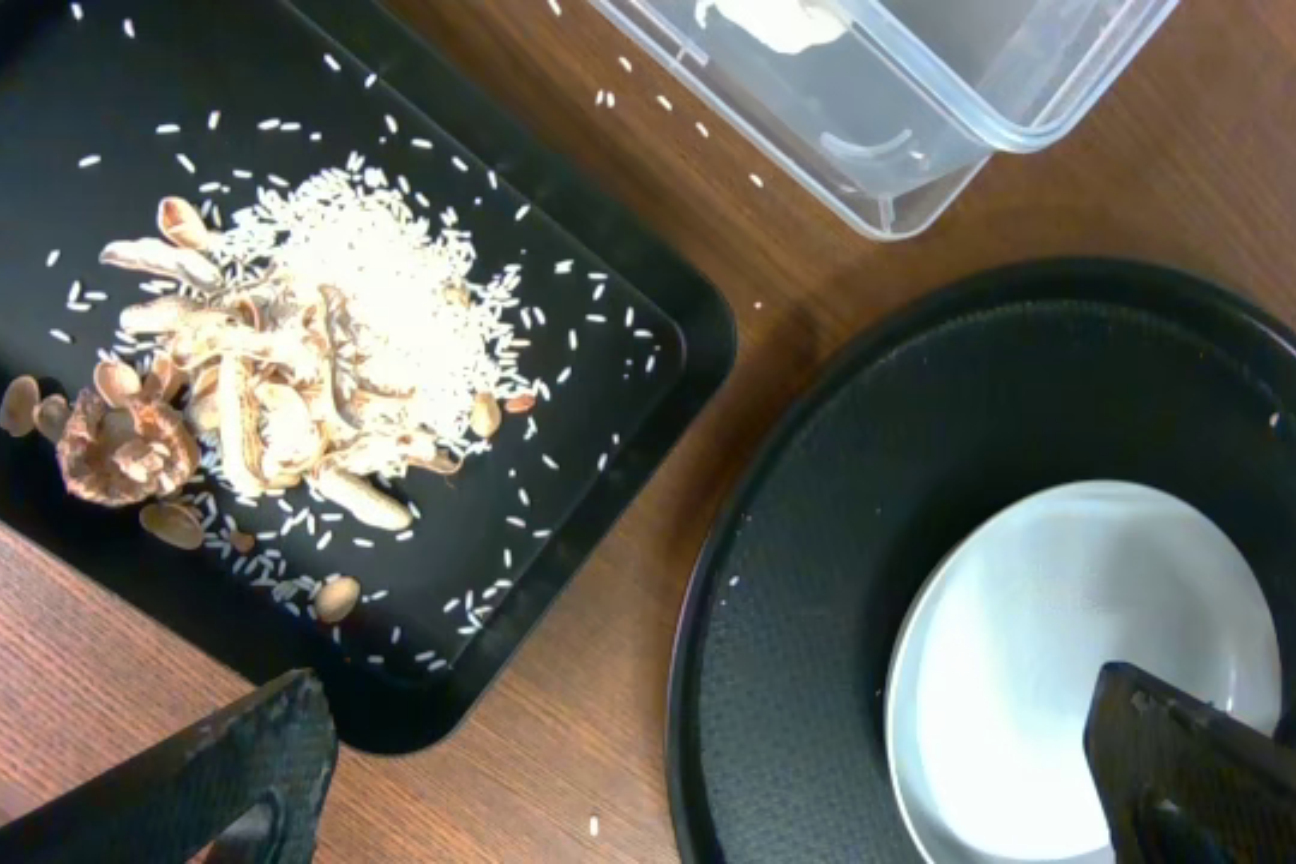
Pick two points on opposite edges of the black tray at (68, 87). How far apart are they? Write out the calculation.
Real size ≈ 19.5 cm
Edges: (60, 554), (438, 57)
Apparent size = √((438 - 60)² + (554 - 57)²) = 624 px
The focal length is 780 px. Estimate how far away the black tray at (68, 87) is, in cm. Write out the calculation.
Distance from the camera = focal length · real size / apparent size = 780 · 19.5 / 624 = 24.4 cm
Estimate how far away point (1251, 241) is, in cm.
36.6
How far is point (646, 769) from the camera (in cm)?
30.4
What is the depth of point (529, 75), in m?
0.29
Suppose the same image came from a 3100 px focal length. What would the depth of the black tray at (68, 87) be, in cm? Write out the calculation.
Distance from the camera = focal length · real size / apparent size = 3100 · 19.5 / 624 = 96.9 cm
